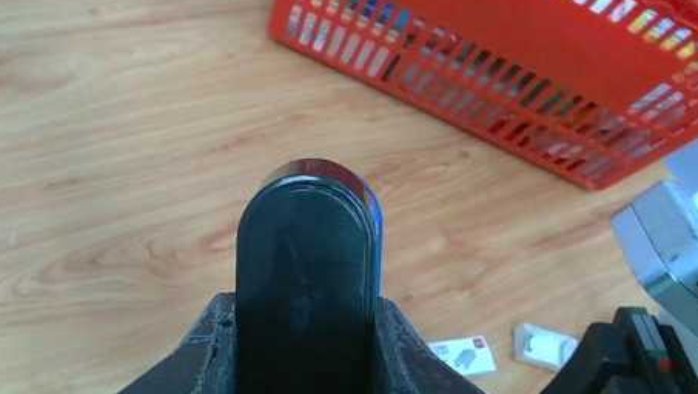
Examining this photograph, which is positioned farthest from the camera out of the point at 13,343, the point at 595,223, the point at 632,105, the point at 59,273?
the point at 595,223

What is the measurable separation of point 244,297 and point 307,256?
0.015m

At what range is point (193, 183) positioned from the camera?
529 mm

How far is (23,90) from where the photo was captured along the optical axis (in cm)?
51.5

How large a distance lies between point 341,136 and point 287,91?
0.065m

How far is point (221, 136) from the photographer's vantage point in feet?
1.856

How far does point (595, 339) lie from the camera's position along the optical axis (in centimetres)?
24.4

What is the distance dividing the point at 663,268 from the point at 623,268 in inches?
19.93

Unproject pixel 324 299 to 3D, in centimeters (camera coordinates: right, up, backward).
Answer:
(-0.5, -2.0, -12.7)

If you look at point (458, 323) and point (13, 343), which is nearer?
point (13, 343)

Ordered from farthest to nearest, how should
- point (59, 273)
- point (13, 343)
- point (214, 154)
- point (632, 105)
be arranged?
point (632, 105), point (214, 154), point (59, 273), point (13, 343)

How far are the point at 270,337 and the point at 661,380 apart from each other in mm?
159

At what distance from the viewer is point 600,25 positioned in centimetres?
53.4

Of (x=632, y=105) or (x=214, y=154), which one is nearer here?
(x=214, y=154)

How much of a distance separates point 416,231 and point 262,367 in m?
0.469

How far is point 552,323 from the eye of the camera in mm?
596

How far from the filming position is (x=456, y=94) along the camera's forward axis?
0.639 m

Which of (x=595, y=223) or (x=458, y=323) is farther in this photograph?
(x=595, y=223)

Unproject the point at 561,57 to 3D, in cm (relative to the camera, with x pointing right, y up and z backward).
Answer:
(17.6, 11.5, -56.8)

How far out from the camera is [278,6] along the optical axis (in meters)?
0.608

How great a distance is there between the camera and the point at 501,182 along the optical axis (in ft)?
2.189

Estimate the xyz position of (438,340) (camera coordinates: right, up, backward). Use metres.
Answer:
(0.072, -0.117, -0.540)

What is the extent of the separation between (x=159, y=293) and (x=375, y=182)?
0.224 meters
